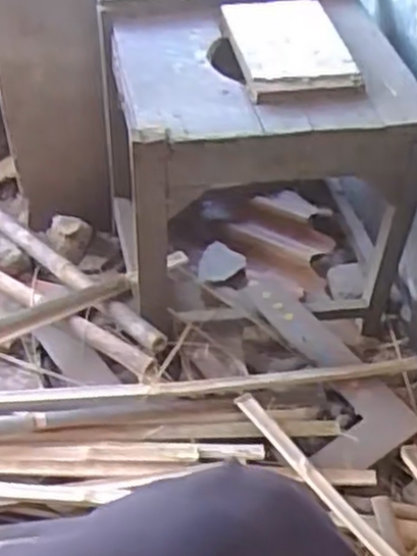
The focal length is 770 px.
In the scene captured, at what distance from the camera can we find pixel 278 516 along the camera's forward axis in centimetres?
43.4

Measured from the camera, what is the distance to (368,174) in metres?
1.086

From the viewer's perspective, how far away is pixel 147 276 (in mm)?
1235

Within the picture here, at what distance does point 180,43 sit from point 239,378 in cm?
51.1

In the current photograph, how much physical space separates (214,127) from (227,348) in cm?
39.1

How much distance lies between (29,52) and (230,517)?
1156mm

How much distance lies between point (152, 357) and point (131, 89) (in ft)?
1.330

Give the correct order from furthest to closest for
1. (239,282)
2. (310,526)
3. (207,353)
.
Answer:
(239,282) → (207,353) → (310,526)

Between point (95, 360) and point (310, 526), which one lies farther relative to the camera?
point (95, 360)

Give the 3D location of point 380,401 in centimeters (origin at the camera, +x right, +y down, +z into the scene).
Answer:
(26.9, 19.3, 119.5)

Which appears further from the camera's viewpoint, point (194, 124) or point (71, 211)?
point (71, 211)

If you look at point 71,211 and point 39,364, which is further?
point 71,211

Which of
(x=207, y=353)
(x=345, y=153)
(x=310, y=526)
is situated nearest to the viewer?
(x=310, y=526)

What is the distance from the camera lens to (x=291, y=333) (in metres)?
1.289

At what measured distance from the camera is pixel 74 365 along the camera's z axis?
1.272 meters

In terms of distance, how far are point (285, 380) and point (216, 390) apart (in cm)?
11.5

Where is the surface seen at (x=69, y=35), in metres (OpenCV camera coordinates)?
(-0.231, -0.399, 1.334)

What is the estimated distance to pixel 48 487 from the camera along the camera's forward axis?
3.382ft

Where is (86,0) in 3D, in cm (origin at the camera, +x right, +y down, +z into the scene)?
(-19.3, -43.2, 127.0)

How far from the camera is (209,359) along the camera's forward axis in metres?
1.261

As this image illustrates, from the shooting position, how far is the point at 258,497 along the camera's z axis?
17.50 inches

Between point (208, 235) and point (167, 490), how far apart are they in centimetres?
113.5
